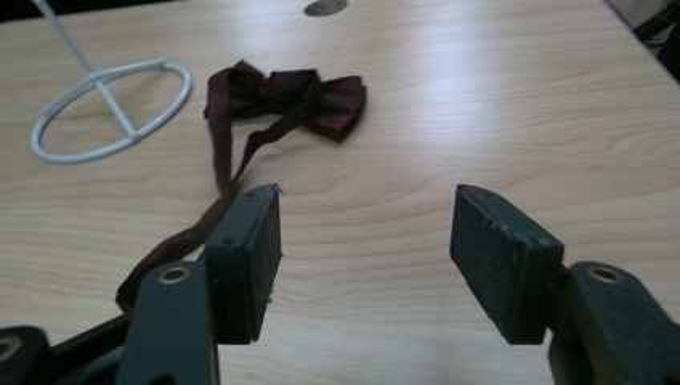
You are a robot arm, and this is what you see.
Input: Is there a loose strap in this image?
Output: yes
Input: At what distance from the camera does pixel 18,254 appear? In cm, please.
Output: 20.5 centimetres
